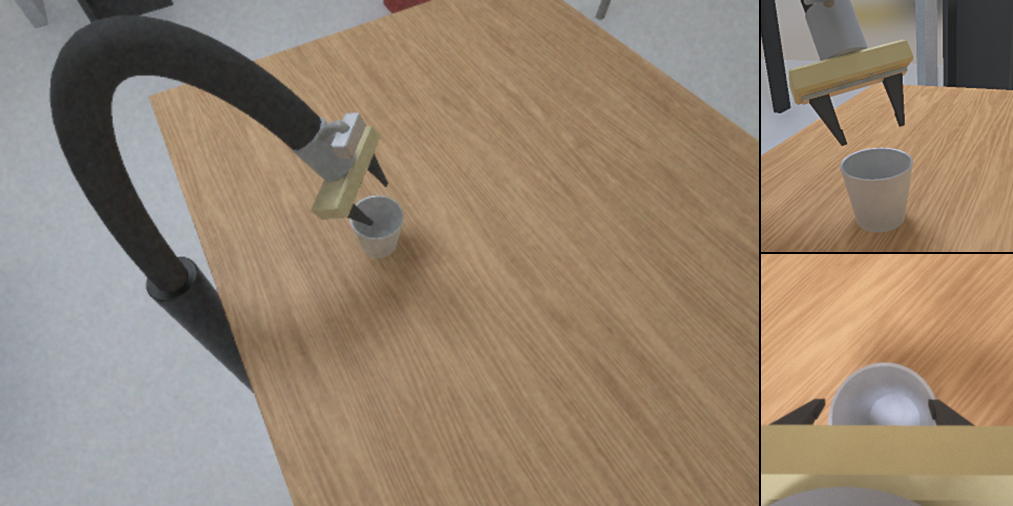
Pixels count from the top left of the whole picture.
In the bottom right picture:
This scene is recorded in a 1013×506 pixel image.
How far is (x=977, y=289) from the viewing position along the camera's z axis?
28.6 cm

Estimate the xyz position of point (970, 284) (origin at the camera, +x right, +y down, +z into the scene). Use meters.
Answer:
(0.106, -0.122, 0.289)

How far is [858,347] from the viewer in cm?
29.6

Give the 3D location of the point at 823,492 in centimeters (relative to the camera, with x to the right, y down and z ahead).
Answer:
(-1.3, 2.3, 5.2)

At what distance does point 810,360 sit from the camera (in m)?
0.302

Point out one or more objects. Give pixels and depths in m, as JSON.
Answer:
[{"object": "cup", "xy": [882, 398], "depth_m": 0.275}]

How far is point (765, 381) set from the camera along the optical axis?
1.004 ft

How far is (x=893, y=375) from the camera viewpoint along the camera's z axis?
0.221 metres

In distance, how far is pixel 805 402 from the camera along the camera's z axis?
29.2cm

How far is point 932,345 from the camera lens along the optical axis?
0.282 metres

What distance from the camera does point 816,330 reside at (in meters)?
0.310
